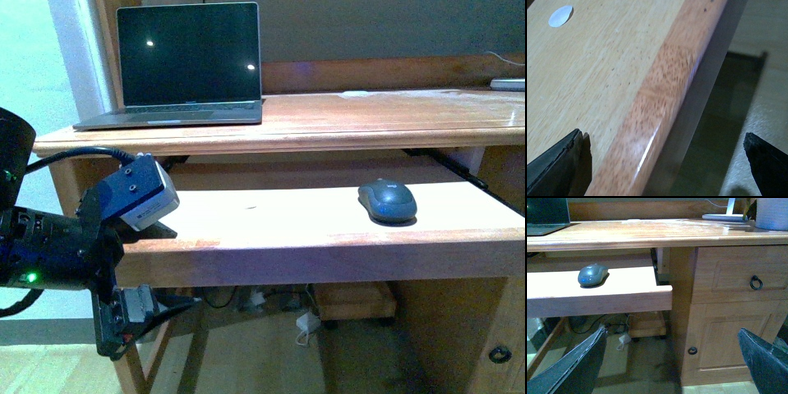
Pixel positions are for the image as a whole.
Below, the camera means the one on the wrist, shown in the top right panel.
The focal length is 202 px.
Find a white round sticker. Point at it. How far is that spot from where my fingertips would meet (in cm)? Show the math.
Where the fingertips would meet: at (663, 139), depth ≈ 10.2 cm
White round sticker: at (561, 16), depth ≈ 16.2 cm
Forward = object depth - fingertip depth = 16.2 - 10.2 = 6.0 cm
Right of the fingertips ≈ -7.8 cm
Down from the fingertips ≈ -8.7 cm
Straight-line distance = √(forward² + right² + down²) = √(6.0² + (-7.8)² + (-8.7)²) = 13.1 cm
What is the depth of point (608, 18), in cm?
14.1
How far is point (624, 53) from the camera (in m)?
0.12
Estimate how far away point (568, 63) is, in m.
0.13
